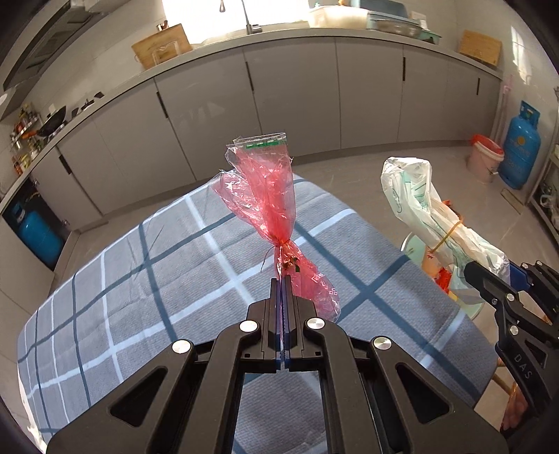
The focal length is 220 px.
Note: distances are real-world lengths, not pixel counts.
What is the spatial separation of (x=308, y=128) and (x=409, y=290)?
3.356ft

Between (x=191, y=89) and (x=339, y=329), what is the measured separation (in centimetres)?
106.3

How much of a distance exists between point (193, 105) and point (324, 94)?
63.6cm

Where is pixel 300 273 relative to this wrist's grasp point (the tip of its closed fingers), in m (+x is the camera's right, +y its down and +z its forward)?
(0.014, -0.008, -0.004)

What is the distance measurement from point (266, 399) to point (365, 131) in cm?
128.0

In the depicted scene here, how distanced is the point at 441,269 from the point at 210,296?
1.463ft

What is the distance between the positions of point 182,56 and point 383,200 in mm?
1163

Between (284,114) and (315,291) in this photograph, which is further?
(284,114)

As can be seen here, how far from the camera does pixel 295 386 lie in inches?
6.47

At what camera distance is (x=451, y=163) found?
1073 mm

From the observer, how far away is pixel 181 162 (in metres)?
1.06

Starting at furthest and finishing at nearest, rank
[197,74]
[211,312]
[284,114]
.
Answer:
1. [284,114]
2. [197,74]
3. [211,312]

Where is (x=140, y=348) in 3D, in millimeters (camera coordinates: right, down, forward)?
(-171, 149, 199)

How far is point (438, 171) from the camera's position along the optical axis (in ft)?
3.40

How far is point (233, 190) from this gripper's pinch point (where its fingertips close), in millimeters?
65

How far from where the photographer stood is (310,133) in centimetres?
105.8

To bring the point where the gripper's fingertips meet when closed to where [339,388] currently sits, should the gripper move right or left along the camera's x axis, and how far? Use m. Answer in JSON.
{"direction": "right", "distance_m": 0.017}

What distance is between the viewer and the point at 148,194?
1.16 m

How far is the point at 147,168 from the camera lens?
1030 mm

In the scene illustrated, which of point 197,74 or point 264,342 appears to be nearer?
point 264,342

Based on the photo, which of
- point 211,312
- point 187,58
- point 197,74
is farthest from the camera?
point 197,74

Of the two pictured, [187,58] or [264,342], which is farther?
[187,58]

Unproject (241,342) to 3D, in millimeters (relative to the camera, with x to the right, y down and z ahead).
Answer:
(-13, 41, 69)

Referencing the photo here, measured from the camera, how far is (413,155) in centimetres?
115.3

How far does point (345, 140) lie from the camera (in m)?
1.12

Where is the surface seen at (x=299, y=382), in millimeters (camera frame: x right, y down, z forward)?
(22, 145, 167)

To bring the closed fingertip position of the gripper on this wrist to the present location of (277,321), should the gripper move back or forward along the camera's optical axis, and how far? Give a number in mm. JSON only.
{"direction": "back", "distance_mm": 45}
